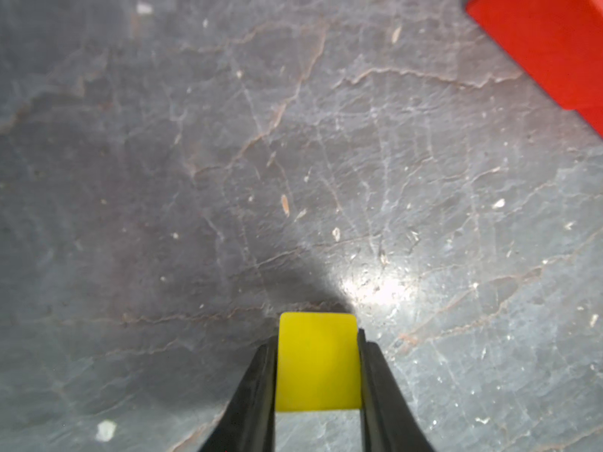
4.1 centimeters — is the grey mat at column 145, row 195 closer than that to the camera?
No

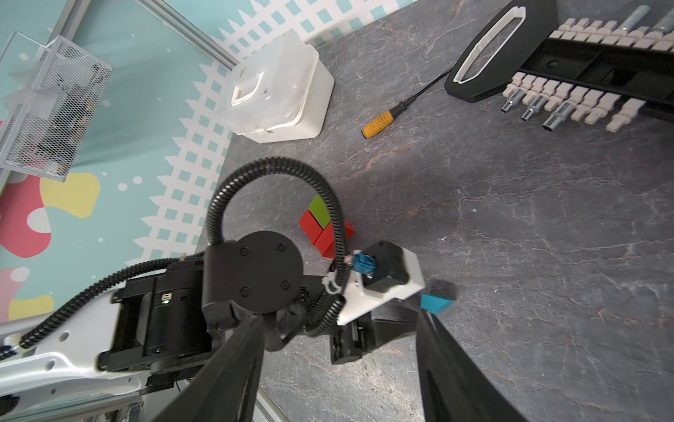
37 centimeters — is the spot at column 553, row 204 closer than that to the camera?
Yes

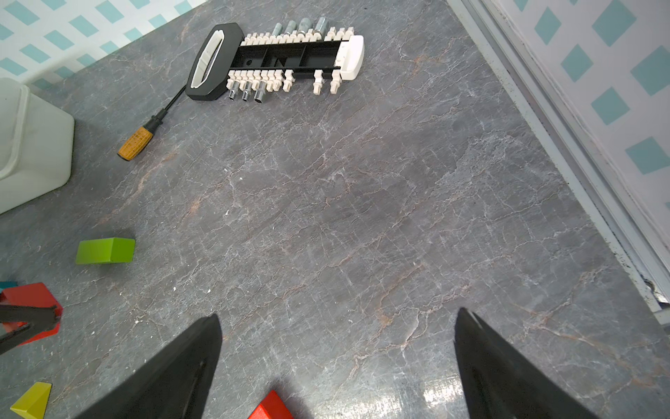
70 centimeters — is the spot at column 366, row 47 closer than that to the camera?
Yes

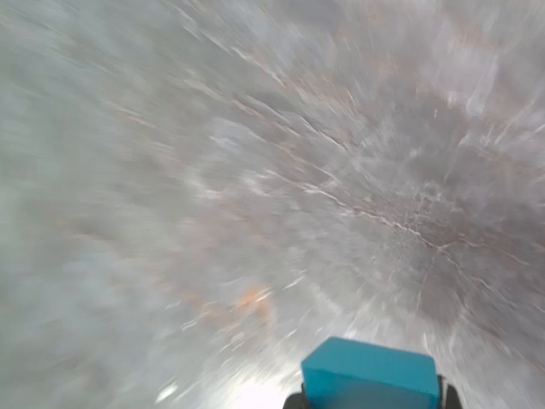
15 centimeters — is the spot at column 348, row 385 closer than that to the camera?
Yes

